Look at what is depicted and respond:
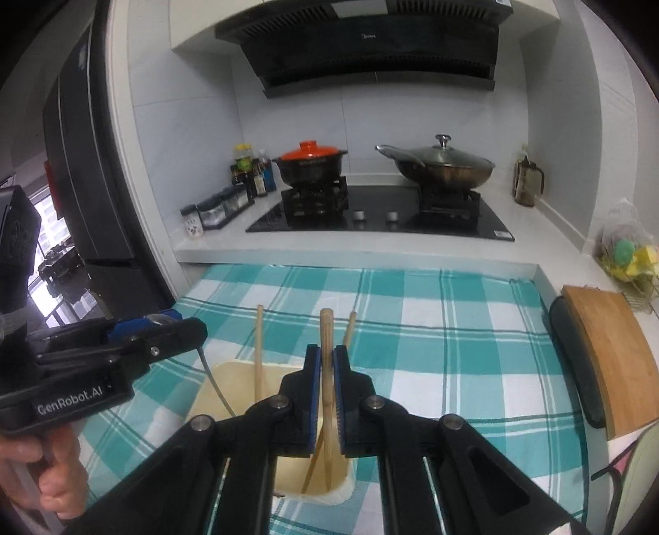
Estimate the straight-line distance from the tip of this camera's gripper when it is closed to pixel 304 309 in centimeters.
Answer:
36.5

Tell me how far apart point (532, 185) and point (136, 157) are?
1.305 metres

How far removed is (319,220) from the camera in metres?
0.699

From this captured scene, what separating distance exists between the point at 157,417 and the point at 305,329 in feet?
1.030

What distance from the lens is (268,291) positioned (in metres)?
0.554

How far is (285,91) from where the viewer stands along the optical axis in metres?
0.758

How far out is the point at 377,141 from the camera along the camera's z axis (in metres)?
0.879

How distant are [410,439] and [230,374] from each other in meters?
0.238

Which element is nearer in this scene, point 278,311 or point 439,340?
point 439,340

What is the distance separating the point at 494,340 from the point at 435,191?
1.523 feet

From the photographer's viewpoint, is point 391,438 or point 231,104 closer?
point 391,438

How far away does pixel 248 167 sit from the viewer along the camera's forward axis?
3.074 feet

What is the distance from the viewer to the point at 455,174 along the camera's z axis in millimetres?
535

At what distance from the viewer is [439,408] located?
290 mm

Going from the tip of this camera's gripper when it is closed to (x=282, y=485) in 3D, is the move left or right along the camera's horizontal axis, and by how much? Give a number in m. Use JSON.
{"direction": "left", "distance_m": 0.052}

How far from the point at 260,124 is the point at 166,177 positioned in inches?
20.61

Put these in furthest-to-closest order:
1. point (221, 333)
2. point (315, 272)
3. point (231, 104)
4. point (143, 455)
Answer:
point (231, 104)
point (315, 272)
point (221, 333)
point (143, 455)

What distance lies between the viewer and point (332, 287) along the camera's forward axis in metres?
0.535

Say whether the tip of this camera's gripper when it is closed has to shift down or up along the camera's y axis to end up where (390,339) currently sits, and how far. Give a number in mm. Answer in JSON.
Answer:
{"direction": "down", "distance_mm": 54}

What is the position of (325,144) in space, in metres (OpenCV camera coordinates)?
(0.002, -0.585, 0.939)

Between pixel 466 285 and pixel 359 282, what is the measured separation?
233mm

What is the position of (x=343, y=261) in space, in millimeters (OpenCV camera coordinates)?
(42, -51, 570)

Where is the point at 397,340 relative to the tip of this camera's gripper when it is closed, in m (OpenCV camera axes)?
(0.118, 0.056, 0.270)

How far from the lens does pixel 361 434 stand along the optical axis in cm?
7.1

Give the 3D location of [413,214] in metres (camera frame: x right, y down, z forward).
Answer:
(0.250, -0.199, 0.665)

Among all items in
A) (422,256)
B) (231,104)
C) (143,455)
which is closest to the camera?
(143,455)
